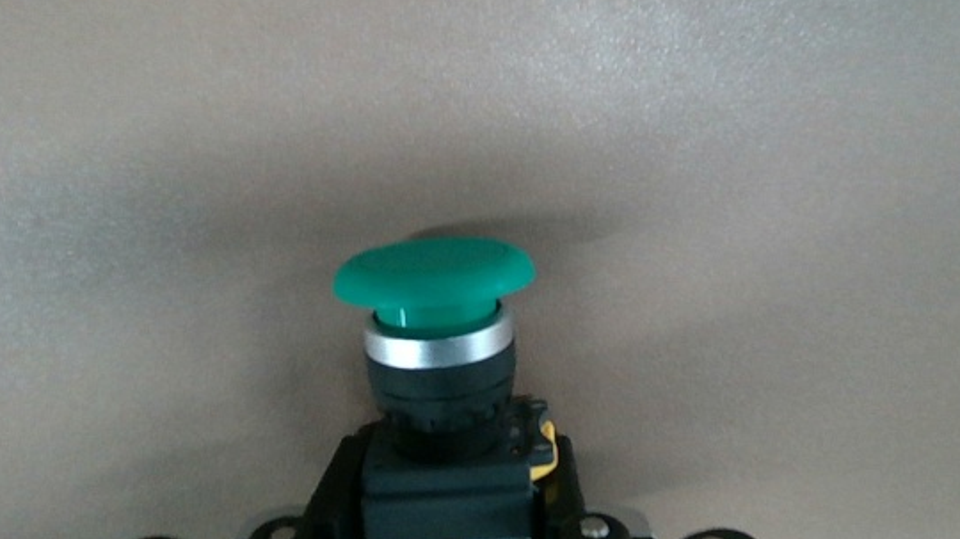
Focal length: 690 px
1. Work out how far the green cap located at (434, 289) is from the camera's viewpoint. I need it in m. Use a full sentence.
Measured from the camera, the green cap located at (434, 289) is 0.127 m away.
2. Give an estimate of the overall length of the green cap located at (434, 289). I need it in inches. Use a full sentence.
Based on the photo, the length of the green cap located at (434, 289) is estimated at 1.4 in.
